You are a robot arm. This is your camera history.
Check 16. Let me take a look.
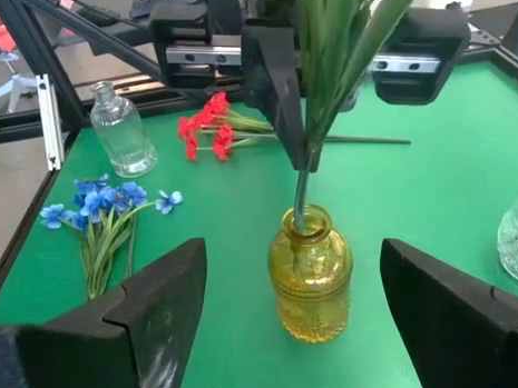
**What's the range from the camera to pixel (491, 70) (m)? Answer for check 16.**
0.580 m

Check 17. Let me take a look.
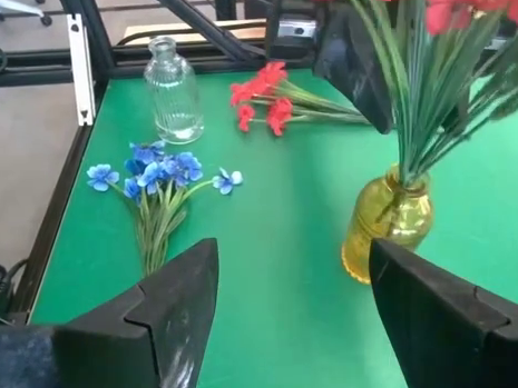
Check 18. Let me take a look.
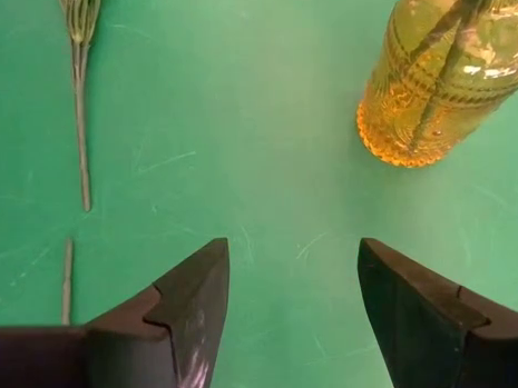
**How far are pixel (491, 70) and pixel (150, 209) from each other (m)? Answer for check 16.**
0.578 m

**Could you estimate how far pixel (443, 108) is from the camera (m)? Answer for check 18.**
0.157 m

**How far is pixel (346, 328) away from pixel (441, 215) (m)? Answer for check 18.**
0.087 m

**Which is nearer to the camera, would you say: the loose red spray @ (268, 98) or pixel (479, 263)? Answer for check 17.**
pixel (479, 263)

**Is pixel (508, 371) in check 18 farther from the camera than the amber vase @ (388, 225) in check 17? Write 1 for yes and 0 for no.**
0

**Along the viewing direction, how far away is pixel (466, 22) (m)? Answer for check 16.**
0.209 m

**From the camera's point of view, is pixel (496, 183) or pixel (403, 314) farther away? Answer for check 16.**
pixel (496, 183)

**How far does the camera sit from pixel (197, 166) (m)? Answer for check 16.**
0.513 m

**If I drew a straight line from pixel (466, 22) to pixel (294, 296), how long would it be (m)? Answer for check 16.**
0.207 m

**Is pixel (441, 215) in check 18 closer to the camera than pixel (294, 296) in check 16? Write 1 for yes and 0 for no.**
1

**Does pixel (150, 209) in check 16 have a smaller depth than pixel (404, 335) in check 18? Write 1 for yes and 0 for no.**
0

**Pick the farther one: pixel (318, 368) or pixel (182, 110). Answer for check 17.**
pixel (182, 110)

